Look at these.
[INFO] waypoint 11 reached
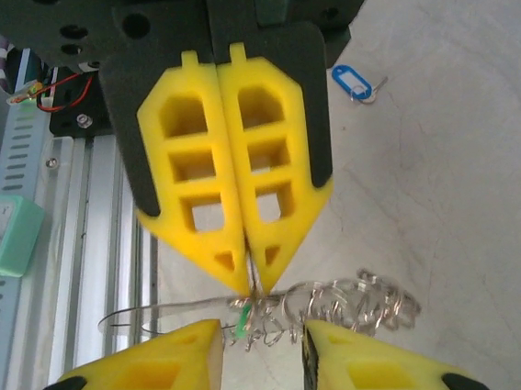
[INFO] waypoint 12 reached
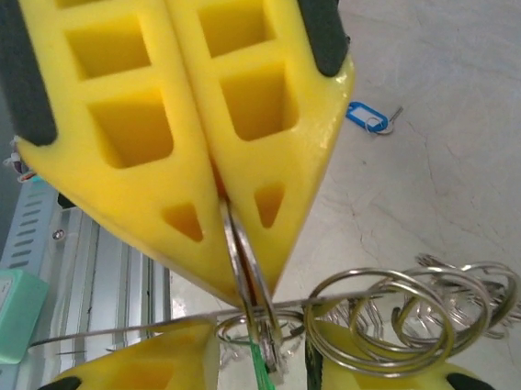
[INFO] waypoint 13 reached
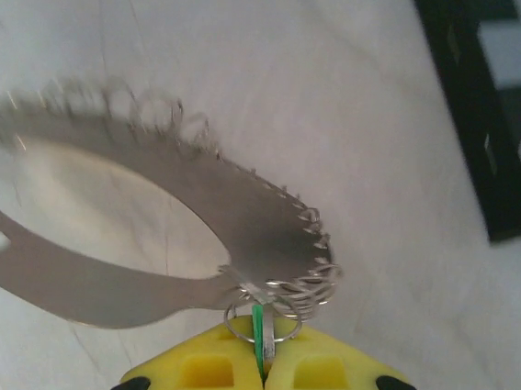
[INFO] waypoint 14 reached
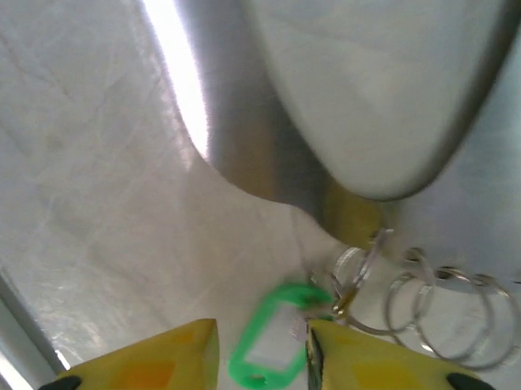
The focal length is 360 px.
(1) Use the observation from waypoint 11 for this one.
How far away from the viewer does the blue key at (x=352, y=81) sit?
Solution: approx. 365mm
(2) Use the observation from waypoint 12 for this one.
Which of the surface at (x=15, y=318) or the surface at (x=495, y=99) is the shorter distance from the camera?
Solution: the surface at (x=15, y=318)
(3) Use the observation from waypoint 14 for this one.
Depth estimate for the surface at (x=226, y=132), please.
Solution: approx. 81mm
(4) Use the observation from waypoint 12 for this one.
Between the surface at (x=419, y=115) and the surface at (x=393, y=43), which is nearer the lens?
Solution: the surface at (x=419, y=115)
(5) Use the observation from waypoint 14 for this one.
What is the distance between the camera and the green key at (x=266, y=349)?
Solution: approx. 111mm
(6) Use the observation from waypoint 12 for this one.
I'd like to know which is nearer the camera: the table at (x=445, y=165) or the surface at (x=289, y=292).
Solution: the surface at (x=289, y=292)
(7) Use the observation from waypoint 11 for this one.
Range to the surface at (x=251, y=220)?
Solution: approx. 93mm
